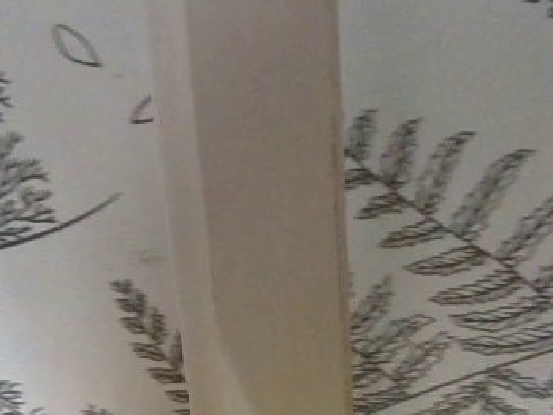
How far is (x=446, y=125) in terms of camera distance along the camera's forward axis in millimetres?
79

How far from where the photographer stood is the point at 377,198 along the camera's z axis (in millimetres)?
82

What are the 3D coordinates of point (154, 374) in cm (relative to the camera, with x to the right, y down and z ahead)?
(-1.8, 2.4, 8.9)

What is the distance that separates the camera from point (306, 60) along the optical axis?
69 mm

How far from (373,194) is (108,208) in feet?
0.116

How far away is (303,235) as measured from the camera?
72 mm

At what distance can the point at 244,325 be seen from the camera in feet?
0.241

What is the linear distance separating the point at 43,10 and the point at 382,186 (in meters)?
0.048

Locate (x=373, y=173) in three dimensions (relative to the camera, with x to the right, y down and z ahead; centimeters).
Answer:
(1.3, -0.4, 8.1)

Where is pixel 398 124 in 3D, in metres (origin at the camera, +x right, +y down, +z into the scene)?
(0.015, -0.011, 0.080)

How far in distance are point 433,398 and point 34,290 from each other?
0.195 ft

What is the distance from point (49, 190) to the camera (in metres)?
0.083

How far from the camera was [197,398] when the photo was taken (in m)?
0.082

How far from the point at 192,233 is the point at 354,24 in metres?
0.032

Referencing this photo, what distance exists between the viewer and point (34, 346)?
8.9 cm

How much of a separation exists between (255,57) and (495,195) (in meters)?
0.037

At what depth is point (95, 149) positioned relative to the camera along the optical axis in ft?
0.267
